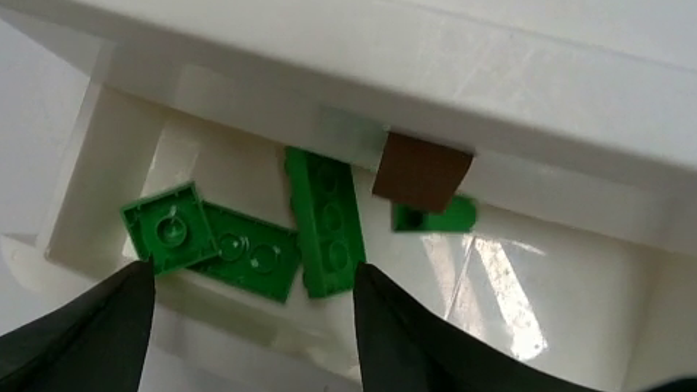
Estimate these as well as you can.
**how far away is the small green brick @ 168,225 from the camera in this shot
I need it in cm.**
~23.6 centimetres

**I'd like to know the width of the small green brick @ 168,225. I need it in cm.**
~3.1 centimetres

